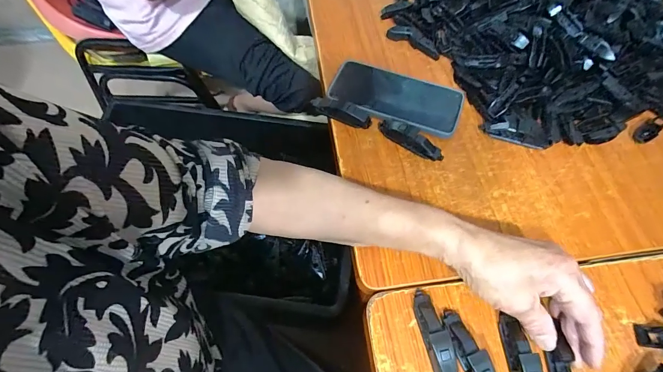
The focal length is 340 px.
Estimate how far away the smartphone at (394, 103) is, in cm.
43.6
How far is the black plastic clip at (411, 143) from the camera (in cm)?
40.7
